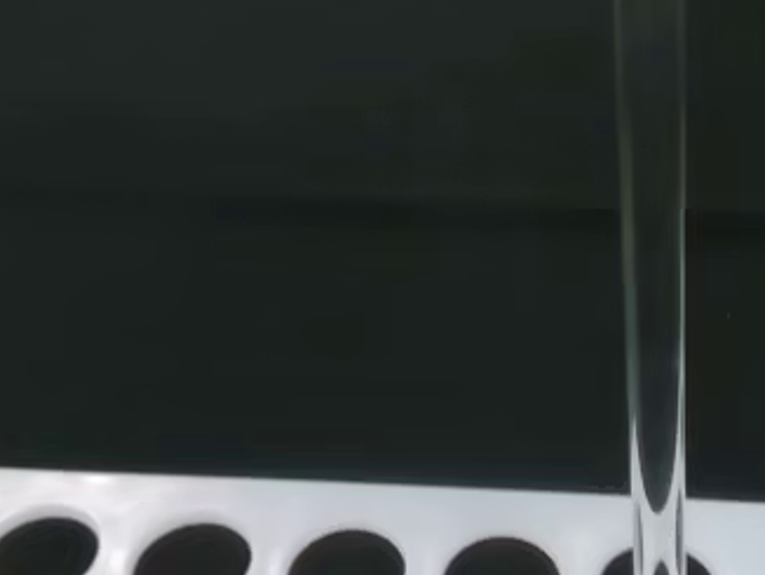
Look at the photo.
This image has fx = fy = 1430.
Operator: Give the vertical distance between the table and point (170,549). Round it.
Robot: 3 inches
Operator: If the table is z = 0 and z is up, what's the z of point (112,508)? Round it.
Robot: 4 inches
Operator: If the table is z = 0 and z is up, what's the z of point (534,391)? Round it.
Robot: 0 inches
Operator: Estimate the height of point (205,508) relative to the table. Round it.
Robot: 4 inches
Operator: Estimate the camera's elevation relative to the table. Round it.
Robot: 12 inches
